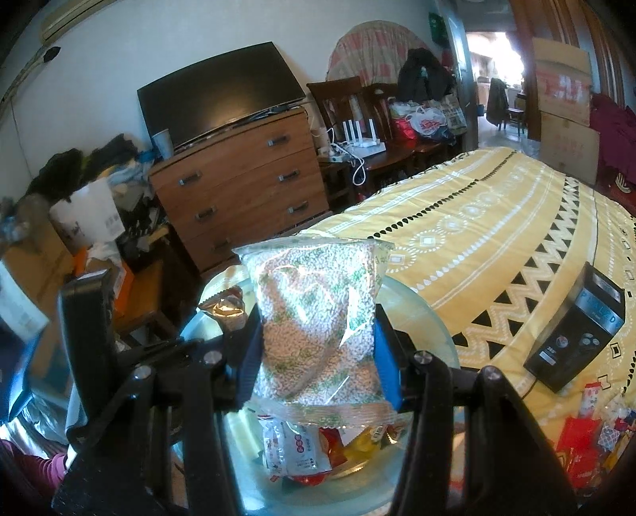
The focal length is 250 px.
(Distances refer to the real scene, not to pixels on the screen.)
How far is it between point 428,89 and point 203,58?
5.239ft

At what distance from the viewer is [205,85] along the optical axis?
0.98 meters

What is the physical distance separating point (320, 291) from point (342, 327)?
0.062ft

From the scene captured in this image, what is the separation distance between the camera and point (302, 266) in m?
0.11

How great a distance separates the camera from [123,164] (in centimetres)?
90.2

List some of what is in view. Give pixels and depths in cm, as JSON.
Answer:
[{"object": "foil packet", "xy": [225, 308], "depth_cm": 18.9}]

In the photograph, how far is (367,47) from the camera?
1.32 m

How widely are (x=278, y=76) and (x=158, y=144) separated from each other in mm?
748

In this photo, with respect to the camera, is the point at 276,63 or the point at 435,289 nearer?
the point at 435,289

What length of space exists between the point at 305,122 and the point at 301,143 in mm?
105

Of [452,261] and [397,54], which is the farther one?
[397,54]

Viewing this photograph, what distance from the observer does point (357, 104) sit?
1477 mm

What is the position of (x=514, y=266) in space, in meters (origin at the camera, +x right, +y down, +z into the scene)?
(0.441, 0.034, 0.402)

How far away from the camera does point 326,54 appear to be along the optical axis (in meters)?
1.25

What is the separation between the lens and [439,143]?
143.6cm

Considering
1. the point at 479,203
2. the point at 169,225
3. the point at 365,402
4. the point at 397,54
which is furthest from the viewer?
the point at 397,54

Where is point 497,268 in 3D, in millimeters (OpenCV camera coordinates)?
(395, 37, 415)

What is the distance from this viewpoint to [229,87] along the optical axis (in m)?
1.02
